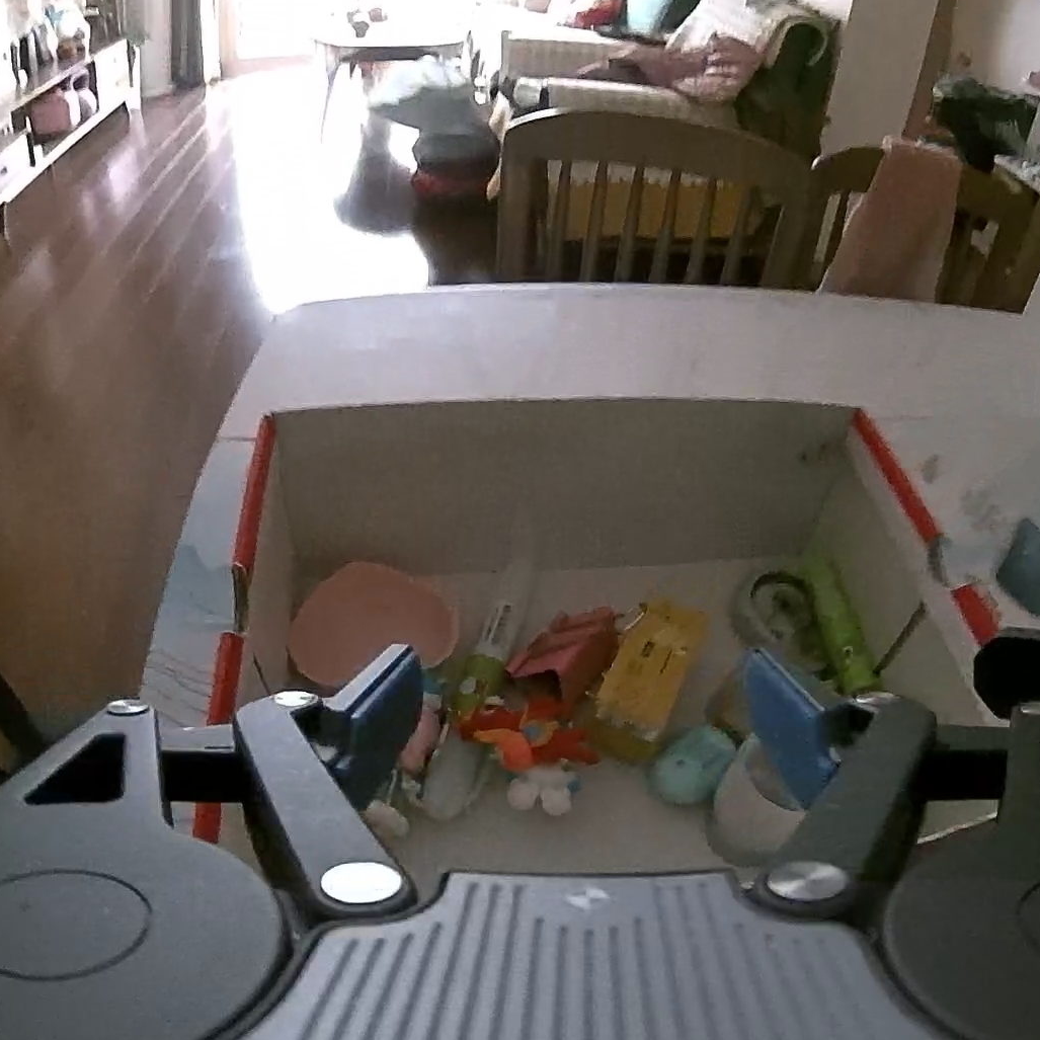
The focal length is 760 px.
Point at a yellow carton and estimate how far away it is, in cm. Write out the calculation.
Position in the image: (650, 675)
Opposite edges: (612, 661), (682, 695)
Size in pixels = √((682 − 612)² + (695 − 661)²) = 78 px
Real size ≈ 3.3 cm
Distance from the camera = focal length × real size / size in pixels = 760 × 3.3 / 78 = 32.2 cm
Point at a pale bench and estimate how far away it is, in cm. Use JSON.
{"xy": [594, 341], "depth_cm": 57.5}
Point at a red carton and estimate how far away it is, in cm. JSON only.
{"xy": [569, 660], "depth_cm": 32.2}
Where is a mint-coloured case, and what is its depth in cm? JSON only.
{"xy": [691, 767], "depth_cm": 30.5}
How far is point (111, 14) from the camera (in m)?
3.028
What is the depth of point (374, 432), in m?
0.325
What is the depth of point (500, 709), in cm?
30.6
